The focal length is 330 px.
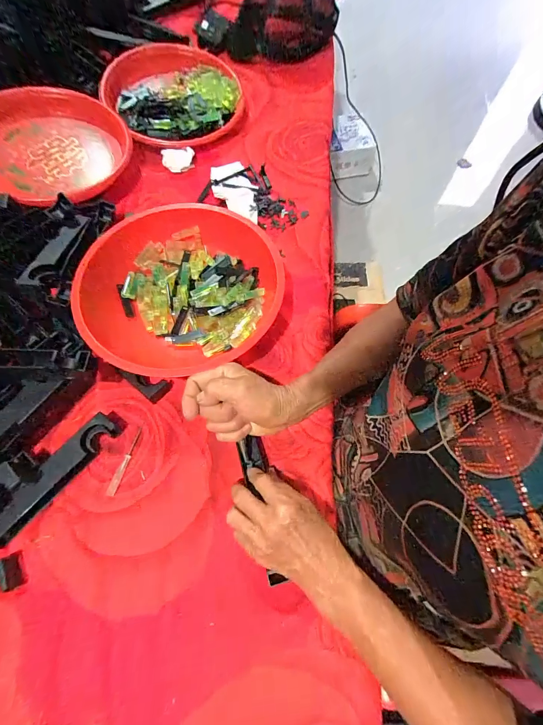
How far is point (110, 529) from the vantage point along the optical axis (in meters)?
0.35

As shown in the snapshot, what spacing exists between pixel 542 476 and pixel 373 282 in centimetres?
75.9

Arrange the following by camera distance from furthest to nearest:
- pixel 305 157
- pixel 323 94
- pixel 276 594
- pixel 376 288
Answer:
pixel 376 288 → pixel 323 94 → pixel 305 157 → pixel 276 594

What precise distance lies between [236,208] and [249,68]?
1.351 feet

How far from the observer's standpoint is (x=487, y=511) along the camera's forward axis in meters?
0.19

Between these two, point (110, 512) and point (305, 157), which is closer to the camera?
point (110, 512)

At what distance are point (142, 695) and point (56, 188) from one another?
2.190ft

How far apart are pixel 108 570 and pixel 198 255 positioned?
0.39m

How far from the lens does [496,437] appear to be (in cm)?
19.1

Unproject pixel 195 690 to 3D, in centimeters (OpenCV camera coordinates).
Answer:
(-6.9, 29.6, 29.7)

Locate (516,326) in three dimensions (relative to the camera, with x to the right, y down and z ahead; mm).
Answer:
(144, -21, 194)

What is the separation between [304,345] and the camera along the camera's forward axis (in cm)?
45.6

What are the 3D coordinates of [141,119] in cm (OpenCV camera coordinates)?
(-24.0, -44.6, 60.6)

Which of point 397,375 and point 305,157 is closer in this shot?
point 397,375

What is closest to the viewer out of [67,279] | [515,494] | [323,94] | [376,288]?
[515,494]

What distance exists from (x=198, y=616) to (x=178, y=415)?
203 mm

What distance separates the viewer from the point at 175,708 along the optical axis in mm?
292

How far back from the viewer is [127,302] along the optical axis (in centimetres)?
45.1

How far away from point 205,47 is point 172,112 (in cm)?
22.3

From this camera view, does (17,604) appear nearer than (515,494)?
No

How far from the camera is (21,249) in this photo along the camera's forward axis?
43.9cm

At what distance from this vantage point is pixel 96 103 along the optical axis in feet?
1.87

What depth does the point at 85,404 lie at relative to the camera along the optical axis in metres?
0.42
